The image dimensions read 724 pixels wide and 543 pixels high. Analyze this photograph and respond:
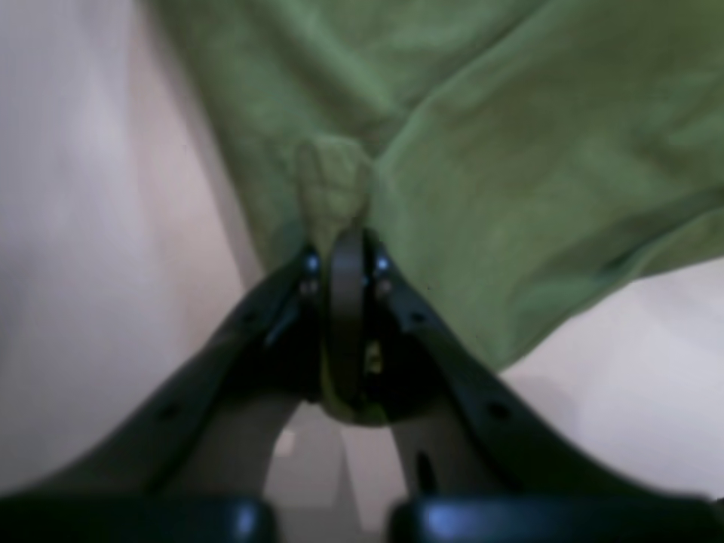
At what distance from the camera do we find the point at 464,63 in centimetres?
13.9

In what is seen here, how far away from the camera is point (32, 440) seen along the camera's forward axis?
14.3cm

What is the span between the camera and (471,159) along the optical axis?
14.3 cm

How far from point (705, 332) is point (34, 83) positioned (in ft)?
0.91

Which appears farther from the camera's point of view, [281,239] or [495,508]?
[281,239]

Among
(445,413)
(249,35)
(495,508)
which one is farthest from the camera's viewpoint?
(249,35)

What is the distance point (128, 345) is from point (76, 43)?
117mm

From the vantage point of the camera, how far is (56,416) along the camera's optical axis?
0.471 ft

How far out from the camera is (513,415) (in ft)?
0.21

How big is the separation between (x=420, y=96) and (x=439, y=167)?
24 mm

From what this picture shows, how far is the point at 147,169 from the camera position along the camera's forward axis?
14.9 centimetres

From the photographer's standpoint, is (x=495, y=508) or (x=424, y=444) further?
(x=424, y=444)

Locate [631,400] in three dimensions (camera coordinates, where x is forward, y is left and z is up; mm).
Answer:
(163, -104, -50)

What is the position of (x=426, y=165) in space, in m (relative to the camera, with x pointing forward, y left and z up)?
(0.139, -0.021, 0.035)

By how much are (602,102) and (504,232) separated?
55 millimetres

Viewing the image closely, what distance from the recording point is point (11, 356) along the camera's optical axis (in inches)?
5.67

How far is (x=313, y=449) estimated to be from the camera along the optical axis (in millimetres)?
145

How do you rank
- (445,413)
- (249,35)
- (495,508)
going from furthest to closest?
(249,35), (445,413), (495,508)

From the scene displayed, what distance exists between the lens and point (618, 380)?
163 millimetres

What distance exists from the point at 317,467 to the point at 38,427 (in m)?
0.10

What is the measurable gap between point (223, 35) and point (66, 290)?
0.351 feet

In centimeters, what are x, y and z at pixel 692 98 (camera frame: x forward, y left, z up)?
(14.6, -11.3, 5.9)
